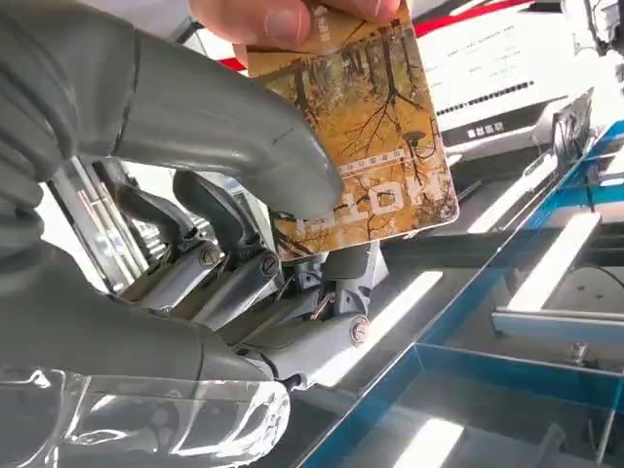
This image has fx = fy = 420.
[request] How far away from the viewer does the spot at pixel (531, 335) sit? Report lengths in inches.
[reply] 93
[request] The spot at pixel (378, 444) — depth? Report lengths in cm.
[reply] 225
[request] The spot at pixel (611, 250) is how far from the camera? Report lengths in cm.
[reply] 288
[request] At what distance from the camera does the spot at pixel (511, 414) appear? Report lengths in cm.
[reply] 210
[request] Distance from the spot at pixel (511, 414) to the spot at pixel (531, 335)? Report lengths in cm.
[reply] 49
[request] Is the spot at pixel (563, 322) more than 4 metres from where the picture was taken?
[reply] no
